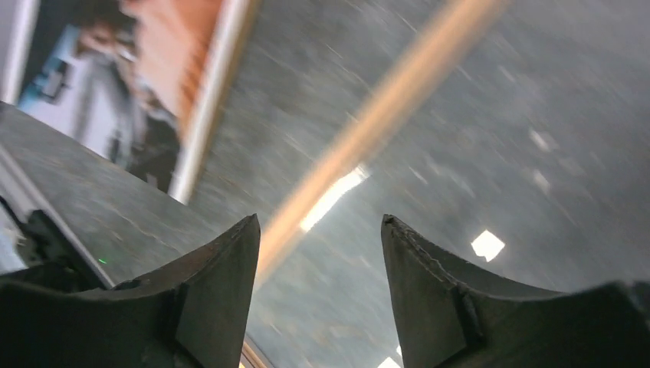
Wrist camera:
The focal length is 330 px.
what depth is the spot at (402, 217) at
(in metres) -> Around 0.237 metres.
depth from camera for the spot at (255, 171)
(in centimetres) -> It's about 28.0 centimetres away.
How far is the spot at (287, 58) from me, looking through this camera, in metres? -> The depth is 0.263 metres.
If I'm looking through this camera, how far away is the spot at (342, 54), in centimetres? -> The camera is 24.6 centimetres from the spot at (342, 54).
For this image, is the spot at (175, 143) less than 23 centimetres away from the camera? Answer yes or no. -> no
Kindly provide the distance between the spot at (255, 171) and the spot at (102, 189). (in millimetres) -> About 198 millimetres, straight-line.
